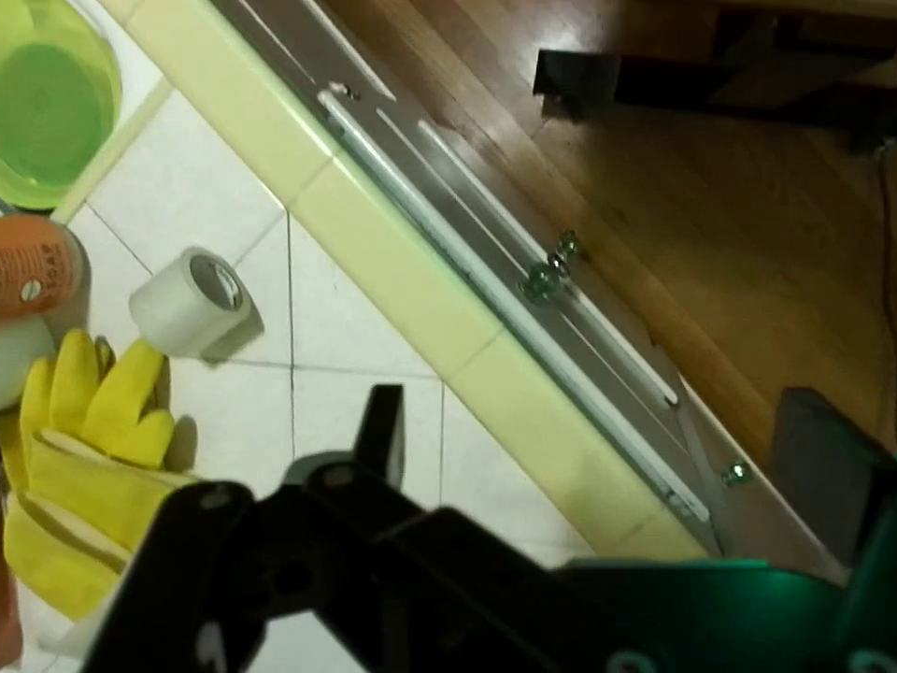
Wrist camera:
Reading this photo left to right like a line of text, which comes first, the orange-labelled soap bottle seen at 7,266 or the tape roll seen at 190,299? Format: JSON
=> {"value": "the orange-labelled soap bottle"}
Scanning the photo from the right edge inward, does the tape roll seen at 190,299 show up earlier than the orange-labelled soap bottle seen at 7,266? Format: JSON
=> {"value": "yes"}
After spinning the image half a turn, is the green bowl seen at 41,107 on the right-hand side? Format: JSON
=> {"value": "yes"}
